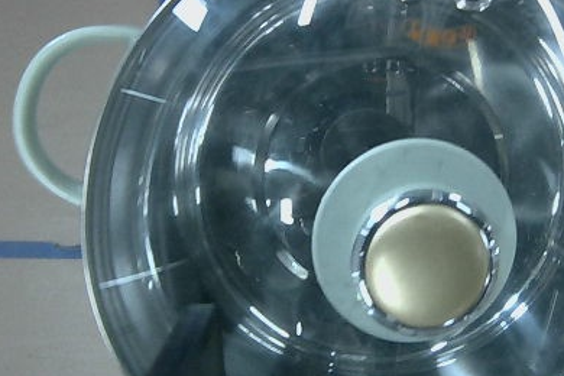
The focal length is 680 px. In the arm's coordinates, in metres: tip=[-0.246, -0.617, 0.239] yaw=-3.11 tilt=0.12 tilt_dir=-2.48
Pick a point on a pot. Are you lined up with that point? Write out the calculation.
Pot: at (440, 300)
Where the gripper would land: (402, 274)
Error right in the image ≈ 0.012 m
Error up in the image ≈ -0.008 m
Image right, in the arm's axes = (cos(yaw), sin(yaw)) = (cos(-3.11), sin(-3.11)) = (-1.000, -0.032)
Image up, in the arm's axes = (-sin(yaw), cos(yaw)) = (0.032, -1.000)
Move = error right × image right + error up × image up = 0.012 × (-1.000, -0.032) + (-0.008) × (0.032, -1.000) = (-0.012, 0.008) m
New position = tip + move = (-0.246, -0.617) + (-0.012, 0.008) = (-0.258, -0.609) m
Length of the move = √((-0.012)² + 0.008²) = 0.014 m
Lined up (within 0.02 m)? 0.014 < 0.02, so yes
